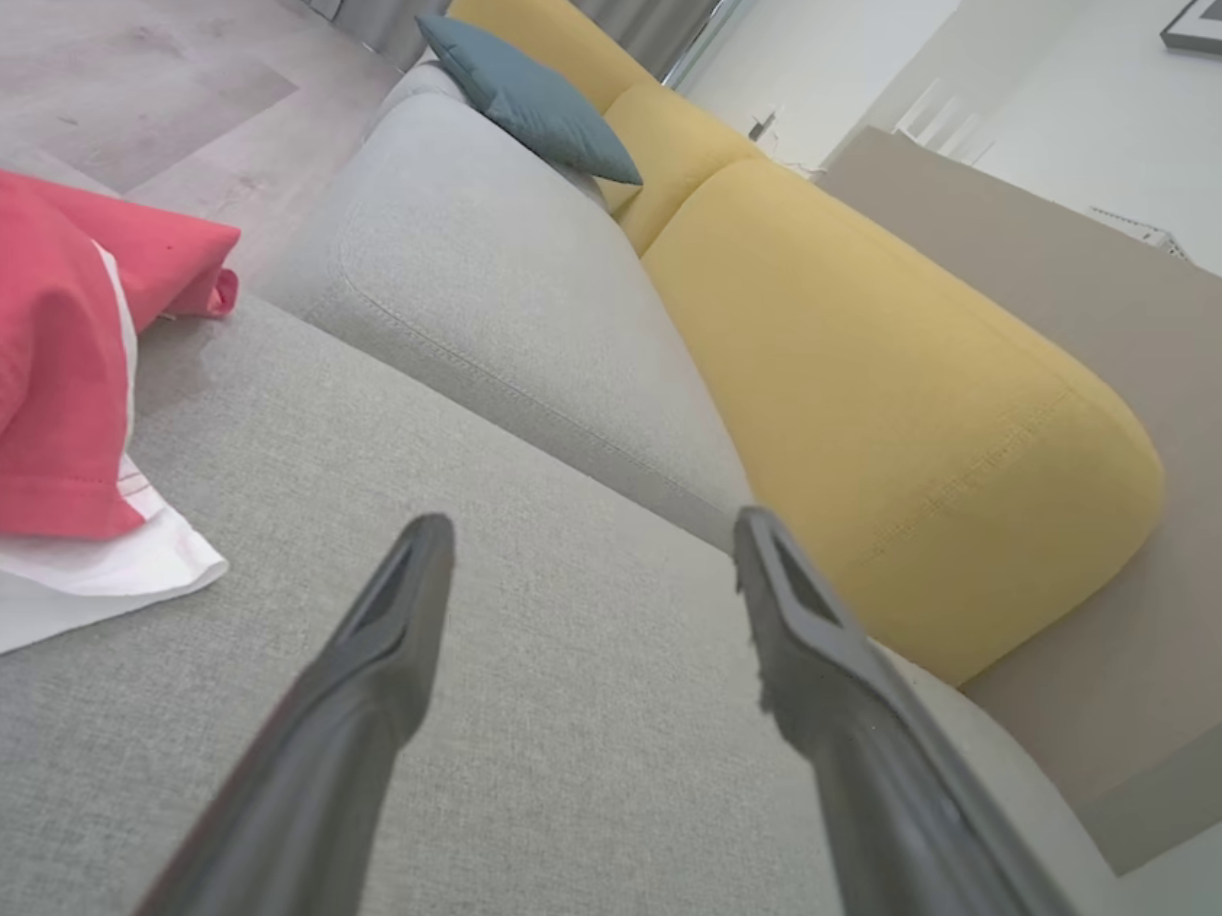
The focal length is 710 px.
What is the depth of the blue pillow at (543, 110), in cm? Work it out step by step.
Actual size ≈ 64.5 cm
Edge pixels: (419, 16), (638, 183)
Size in the image = √((638 − 419)² + (183 − 16)²) = 275 px
Distance = focal length × actual size ÷ size in the image = 710 × 64.5 ÷ 275 = 166.5 cm
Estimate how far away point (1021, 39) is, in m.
1.701
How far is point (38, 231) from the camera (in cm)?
20.6
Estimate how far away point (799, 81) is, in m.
2.174
